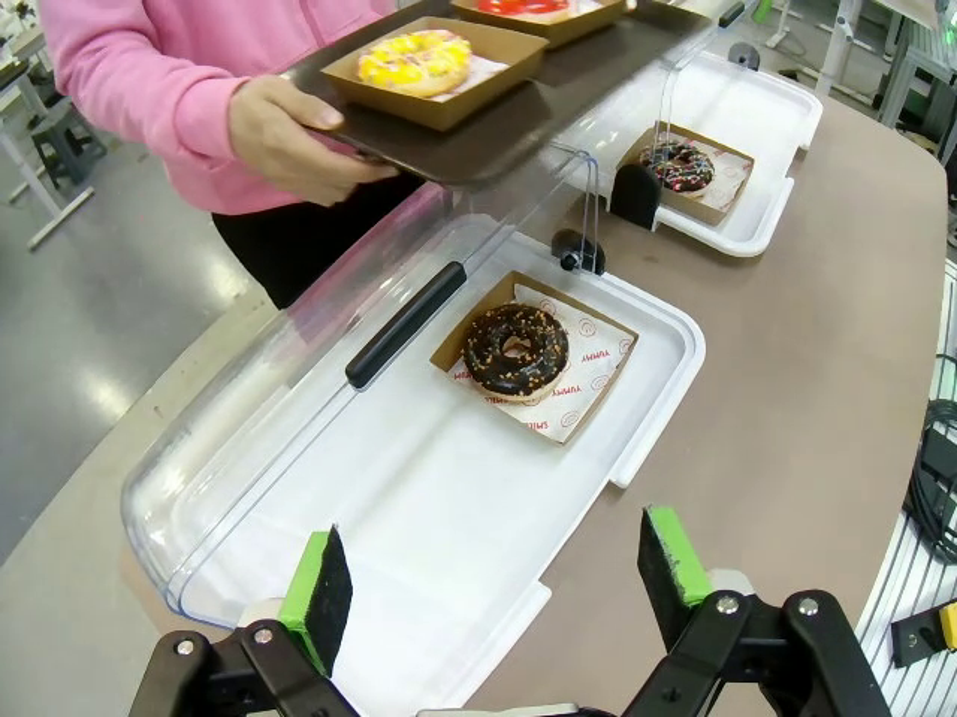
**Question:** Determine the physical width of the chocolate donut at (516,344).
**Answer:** 9.1 cm.

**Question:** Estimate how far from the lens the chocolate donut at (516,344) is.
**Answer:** 48.2 cm.

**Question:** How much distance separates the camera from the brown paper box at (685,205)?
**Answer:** 56.2 cm.

